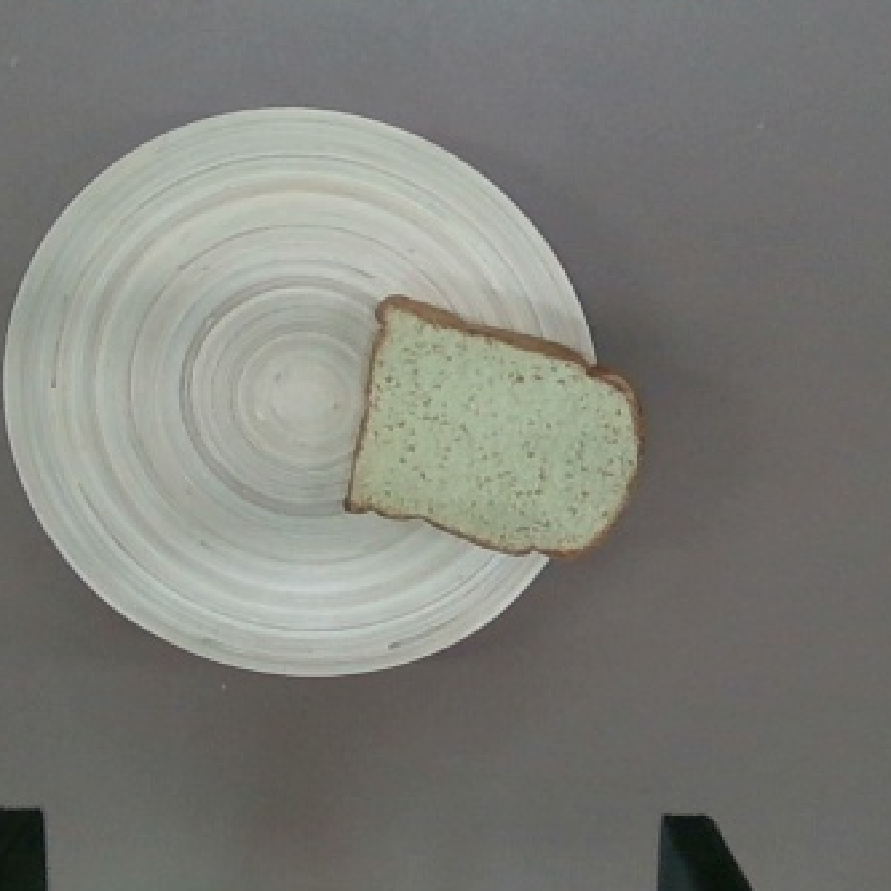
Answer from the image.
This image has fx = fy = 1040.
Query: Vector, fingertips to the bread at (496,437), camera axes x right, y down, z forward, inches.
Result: [1.8, -2.6, 14.0]
